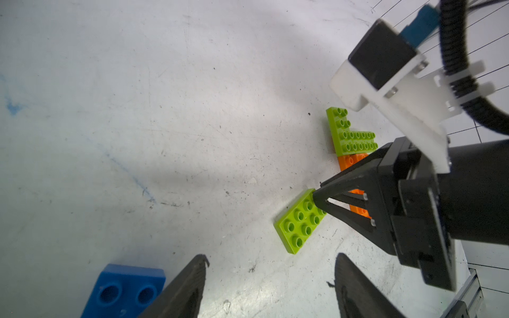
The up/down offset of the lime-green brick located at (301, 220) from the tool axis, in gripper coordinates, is 1.6 in down.
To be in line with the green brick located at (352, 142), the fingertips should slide 4.9 in right.
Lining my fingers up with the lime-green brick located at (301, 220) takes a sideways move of 1.5 in right.
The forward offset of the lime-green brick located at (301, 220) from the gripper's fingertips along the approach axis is 2.7 in.
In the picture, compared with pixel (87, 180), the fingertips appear lower.
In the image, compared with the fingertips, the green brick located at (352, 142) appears higher.
